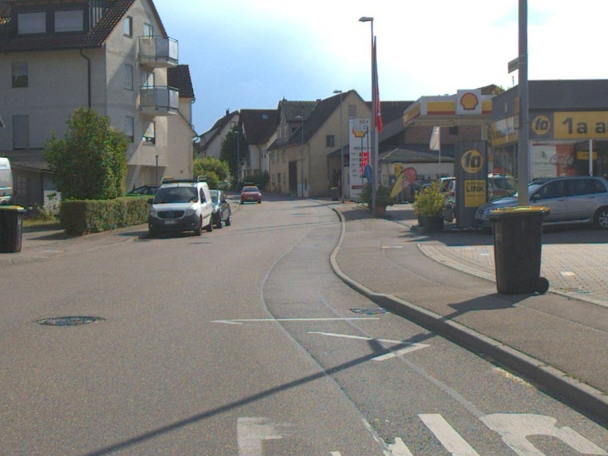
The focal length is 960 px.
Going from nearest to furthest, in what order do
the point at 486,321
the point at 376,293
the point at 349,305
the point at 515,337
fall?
the point at 515,337 → the point at 486,321 → the point at 349,305 → the point at 376,293

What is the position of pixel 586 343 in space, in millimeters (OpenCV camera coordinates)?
(2464, 961, 8452)

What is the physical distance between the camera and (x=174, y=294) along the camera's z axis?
1369 centimetres

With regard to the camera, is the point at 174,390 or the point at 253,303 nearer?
the point at 174,390

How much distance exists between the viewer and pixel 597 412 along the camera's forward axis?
6.61 m

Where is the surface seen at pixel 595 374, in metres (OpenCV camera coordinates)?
(2.15, 1.03, 7.17)

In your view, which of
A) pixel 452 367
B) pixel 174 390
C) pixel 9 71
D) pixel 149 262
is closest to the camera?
pixel 174 390

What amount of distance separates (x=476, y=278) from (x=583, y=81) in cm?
1679

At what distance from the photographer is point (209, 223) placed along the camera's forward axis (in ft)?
115

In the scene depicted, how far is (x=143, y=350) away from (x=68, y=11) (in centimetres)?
4553

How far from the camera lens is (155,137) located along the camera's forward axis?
57556 millimetres

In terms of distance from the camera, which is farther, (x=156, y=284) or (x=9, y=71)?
(x=9, y=71)

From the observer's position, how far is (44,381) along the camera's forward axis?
24.9 feet

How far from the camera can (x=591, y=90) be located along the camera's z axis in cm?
2935

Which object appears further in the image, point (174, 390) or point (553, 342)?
point (553, 342)

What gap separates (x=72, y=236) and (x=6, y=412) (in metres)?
24.5

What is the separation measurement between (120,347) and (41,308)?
140 inches

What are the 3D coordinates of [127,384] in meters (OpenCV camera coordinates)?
(-1.36, 1.15, 7.45)

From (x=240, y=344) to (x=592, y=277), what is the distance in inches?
266

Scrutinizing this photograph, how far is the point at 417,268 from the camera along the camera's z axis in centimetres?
1647

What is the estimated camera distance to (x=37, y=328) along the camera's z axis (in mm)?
10446

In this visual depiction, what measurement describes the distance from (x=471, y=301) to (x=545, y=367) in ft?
12.3

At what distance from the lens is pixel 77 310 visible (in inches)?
472
